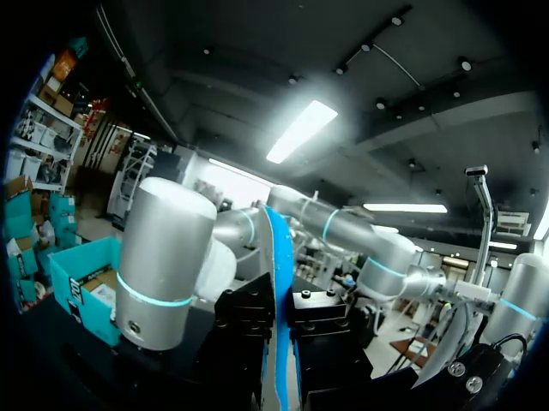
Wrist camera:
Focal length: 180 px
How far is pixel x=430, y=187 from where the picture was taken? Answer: approximately 2.79 m
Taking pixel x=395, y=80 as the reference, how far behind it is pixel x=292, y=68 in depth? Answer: approximately 0.46 m
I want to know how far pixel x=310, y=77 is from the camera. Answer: approximately 1.84 m
